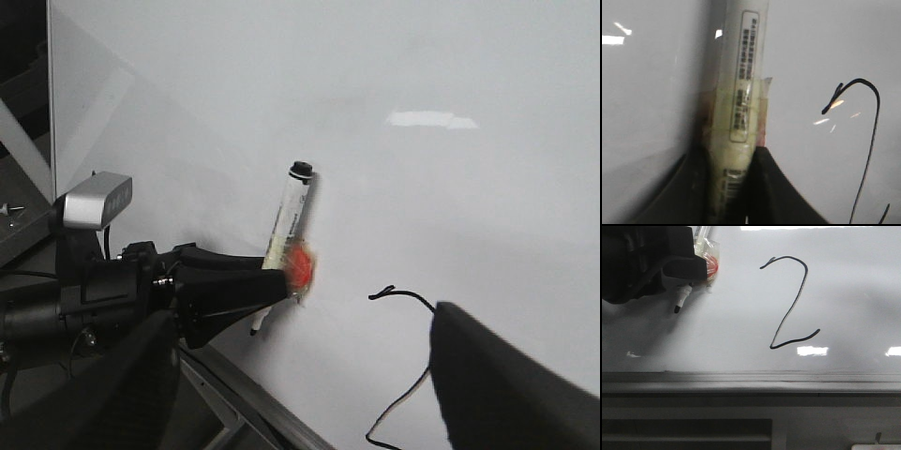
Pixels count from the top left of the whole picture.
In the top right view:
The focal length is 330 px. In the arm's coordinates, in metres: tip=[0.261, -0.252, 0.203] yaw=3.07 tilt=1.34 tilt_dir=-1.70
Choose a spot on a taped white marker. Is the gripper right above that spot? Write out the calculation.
Taped white marker: pixel (745, 64)
Where the gripper would land: (728, 172)
Error right in the image ≈ -0.008 m, after correcting for the viewing angle (in raw pixels, the point is right of the landing spot)
Error up in the image ≈ 0.003 m
Image right, in the arm's axes = (cos(yaw), sin(yaw)) = (cos(3.07), sin(3.07)) = (-0.997, 0.072)
Image up, in the arm's axes = (-sin(yaw), cos(yaw)) = (-0.072, -0.997)
Move = error right · image right + error up · image up = -0.008 · (-0.997, 0.072) + 0.003 · (-0.072, -0.997) = (0.008, -0.004) m
New position = tip + move = (0.261, -0.252) + (0.008, -0.004) = (0.269, -0.256) m
Distance to move = √(0.008² + (-0.004)²) = 0.009 m
Lined up (within 0.02 m)? 0.009 < 0.02, so yes
